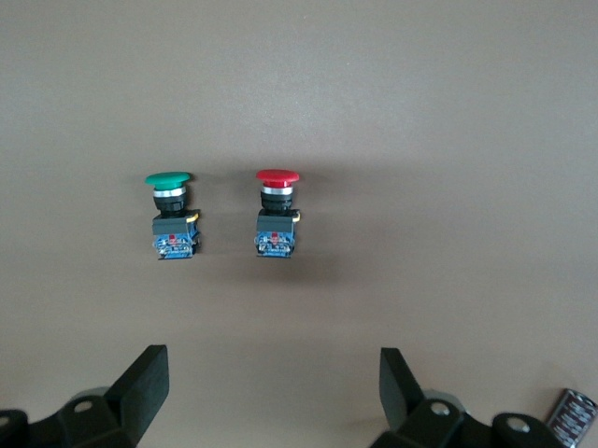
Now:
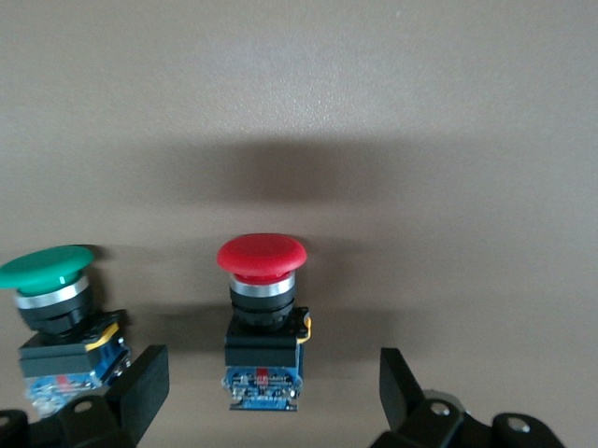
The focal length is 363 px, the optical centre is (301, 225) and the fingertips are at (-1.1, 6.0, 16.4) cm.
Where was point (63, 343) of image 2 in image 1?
[175, 217]
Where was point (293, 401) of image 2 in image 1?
[289, 252]
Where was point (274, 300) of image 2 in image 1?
[282, 196]
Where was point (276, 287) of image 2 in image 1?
[283, 190]
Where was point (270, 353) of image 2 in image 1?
[279, 224]
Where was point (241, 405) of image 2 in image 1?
[263, 253]
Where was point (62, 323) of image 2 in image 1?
[176, 206]
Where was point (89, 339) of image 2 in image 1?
[188, 216]
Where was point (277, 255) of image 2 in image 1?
[286, 174]
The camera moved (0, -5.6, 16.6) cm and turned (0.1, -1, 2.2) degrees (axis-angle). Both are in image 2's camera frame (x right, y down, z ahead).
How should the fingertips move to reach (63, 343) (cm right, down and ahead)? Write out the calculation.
Same point in image 1: (175, 217)
Lens distortion: small
With the camera's turn undone = (175, 217) rotated by (-0.1, 1, -2.2) degrees = (182, 222)
Shift in y = 222 - 343 = -121 px
Pixels from centre = 222 - 225 = -3 px
Depth = (focal length * move down - pixels from centre * move ahead) / shift = (363 * (-5.6) - (-3) * 16.6) / (-121) = (-2032.8 - (-49.8)) / (-121) = -1983 / (-121) = 16.4 cm
Right of the camera ≈ -10.9 cm
Down from the camera ≈ 5.4 cm
From the fingertips = (right, down, depth) - fingertips = (-10.9, 5.4, 16.4) - (-1.1, 6.0, 16.4) = (-9.8, -0.6, 0.0) cm
If I closed now, would that point be between the fingertips? no
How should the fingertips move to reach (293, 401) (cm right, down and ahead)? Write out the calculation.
Same point in image 1: (289, 252)
Lens distortion: small
With the camera's turn undone = (289, 252) rotated by (-0.1, 1, -2.2) degrees = (296, 253)
Shift in y = 253 - 401 = -148 px
Pixels from centre = 253 - 225 = 28 px
Depth = (focal length * move down - pixels from centre * move ahead) / shift = (363 * (-5.6) - 28 * 16.6) / (-148) = (-2032.8 - 464.8) / (-148) = -2497.6 / (-148) = 16.9 cm
Right of the camera = (x - centre x) * depth / focal length = (293 - 301) * 16.9 / 363 = -0.4 cm
Down from the camera = (y - centre y) * depth / focal length = (401 - 225) * 16.9 / 363 = 8.2 cm
From the fingertips = (right, down, depth) - fingertips = (-0.4, 8.2, 16.9) - (-1.1, 6.0, 16.4) = (0.7, 2.2, 0.5) cm
If I closed now, would that point be between the fingertips? no
